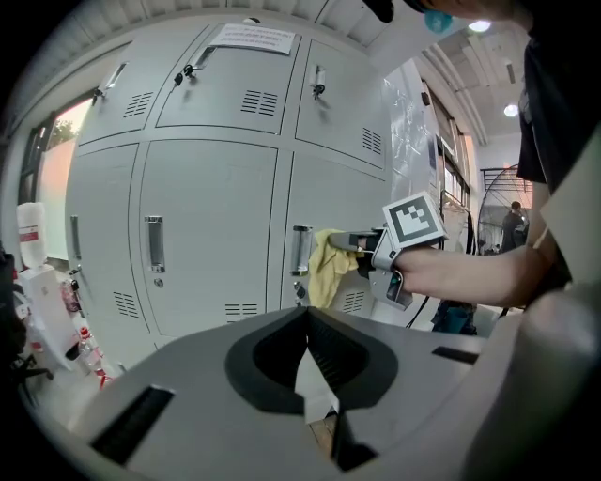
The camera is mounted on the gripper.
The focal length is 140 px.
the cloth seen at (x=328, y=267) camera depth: 28cm.
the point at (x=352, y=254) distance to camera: 26cm.
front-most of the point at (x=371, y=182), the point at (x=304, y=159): The point at (x=304, y=159).
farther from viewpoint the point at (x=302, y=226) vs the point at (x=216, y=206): The point at (x=302, y=226).
